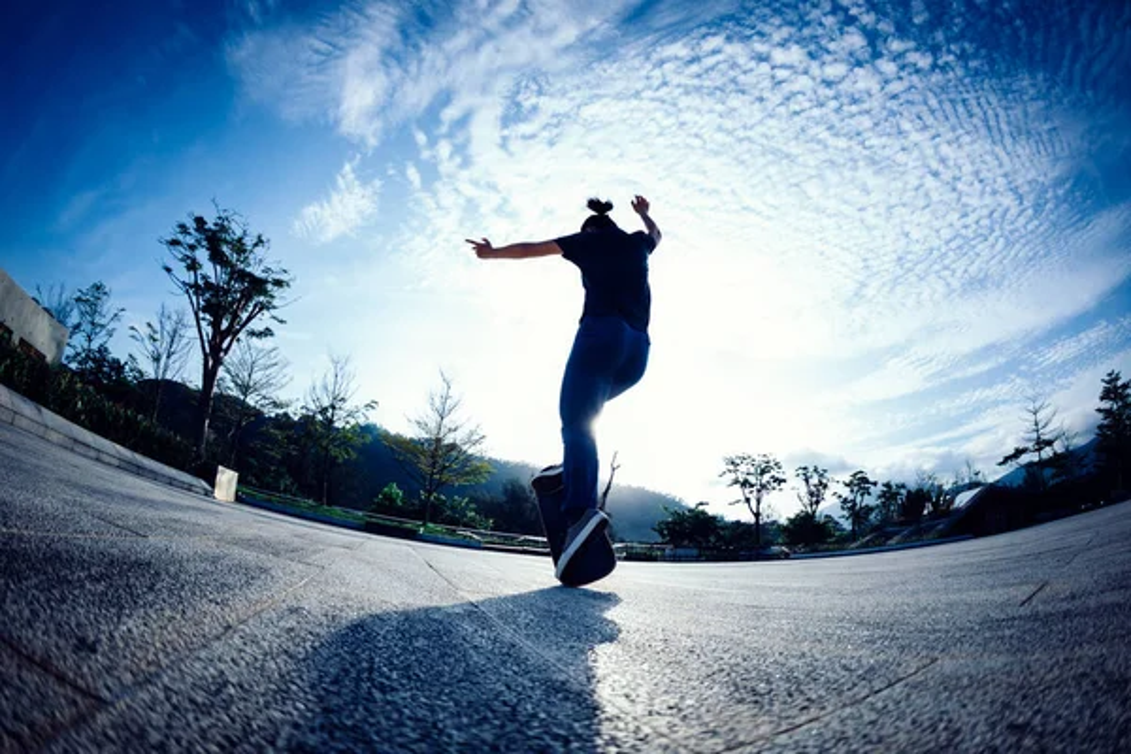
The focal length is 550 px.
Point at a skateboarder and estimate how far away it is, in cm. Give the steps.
Pixel: (596, 347)
Edge pixels: (558, 577), (607, 204)
Apparent size = √((607 − 558)² + (577 − 204)²) = 376 px
True size ≈ 159.1 cm
Depth = focal length × true size ÷ apparent size = 550 × 159.1 ÷ 376 = 232.7 cm
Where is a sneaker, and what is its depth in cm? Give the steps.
Pixel: (581, 536)
Edge pixels: (557, 573), (600, 511)
Apparent size = √((600 − 557)² + (573 − 511)²) = 75 px
True size ≈ 28.6 cm
Depth = focal length × true size ÷ apparent size = 550 × 28.6 ÷ 75 = 209.7 cm
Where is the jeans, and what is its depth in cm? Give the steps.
Pixel: (589, 394)
Edge pixels: (566, 509), (615, 317)
Apparent size = √((615 − 566)² + (509 − 317)²) = 198 px
True size ≈ 81.4 cm
Depth = focal length × true size ÷ apparent size = 550 × 81.4 ÷ 198 = 226.1 cm
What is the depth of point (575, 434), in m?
2.19
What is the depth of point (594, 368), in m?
2.25
